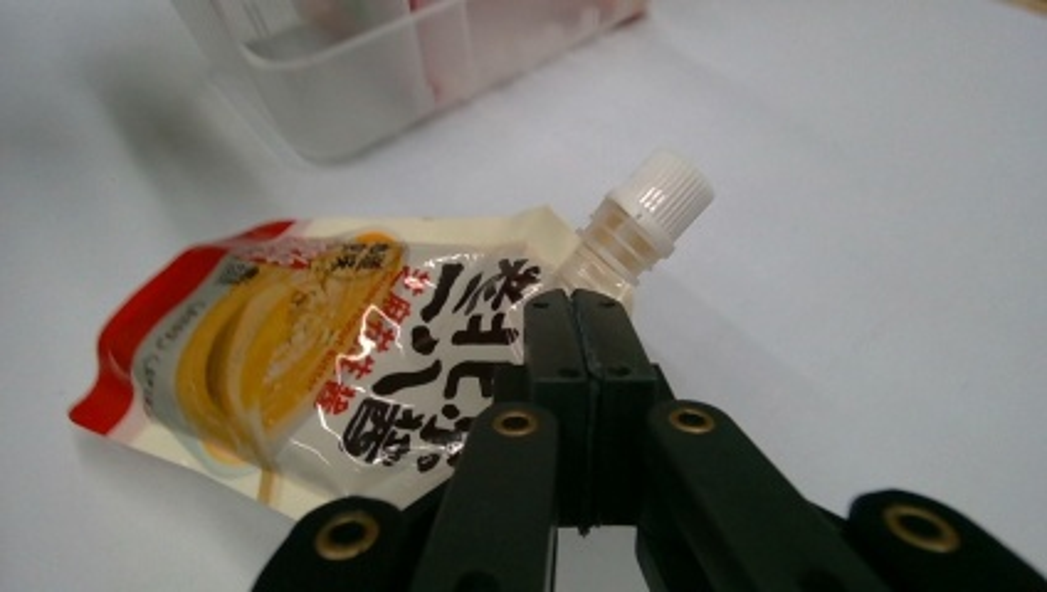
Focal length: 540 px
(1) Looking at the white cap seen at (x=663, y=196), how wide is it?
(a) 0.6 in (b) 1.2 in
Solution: (a) 0.6 in
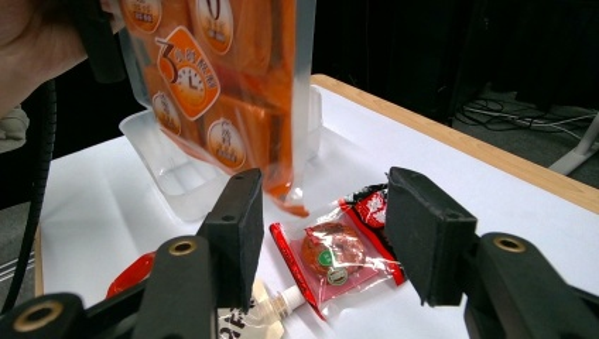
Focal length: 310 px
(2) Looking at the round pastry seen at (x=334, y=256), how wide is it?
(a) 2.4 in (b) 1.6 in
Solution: (a) 2.4 in
